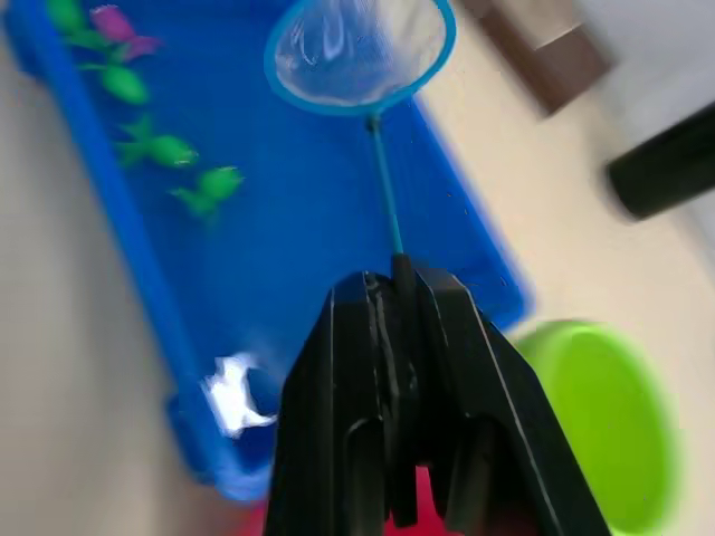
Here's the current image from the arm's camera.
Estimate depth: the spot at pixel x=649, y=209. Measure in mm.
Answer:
around 483 millimeters
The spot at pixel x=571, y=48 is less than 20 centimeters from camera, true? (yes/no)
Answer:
no
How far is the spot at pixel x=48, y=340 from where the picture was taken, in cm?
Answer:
around 17.8 centimeters
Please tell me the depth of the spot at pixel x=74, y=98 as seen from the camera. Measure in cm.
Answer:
around 18.6 centimeters
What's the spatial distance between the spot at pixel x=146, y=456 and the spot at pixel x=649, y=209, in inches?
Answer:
around 21.0 inches
